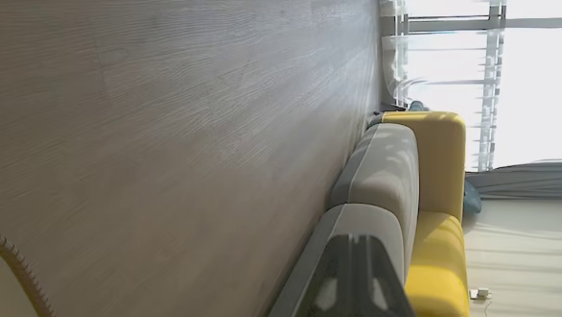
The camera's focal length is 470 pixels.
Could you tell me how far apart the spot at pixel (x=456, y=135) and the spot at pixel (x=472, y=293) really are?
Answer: I get 1.03 meters.
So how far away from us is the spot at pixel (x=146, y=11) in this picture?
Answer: Looks like 0.87 meters.
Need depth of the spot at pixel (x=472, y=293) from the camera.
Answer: The depth is 2.67 meters.
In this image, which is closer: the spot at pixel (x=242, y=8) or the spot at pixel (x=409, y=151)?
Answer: The spot at pixel (x=242, y=8) is nearer.
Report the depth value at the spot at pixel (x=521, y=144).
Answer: Roughly 3.85 meters from the viewpoint.
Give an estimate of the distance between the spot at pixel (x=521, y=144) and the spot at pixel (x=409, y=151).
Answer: Looks like 1.87 meters.
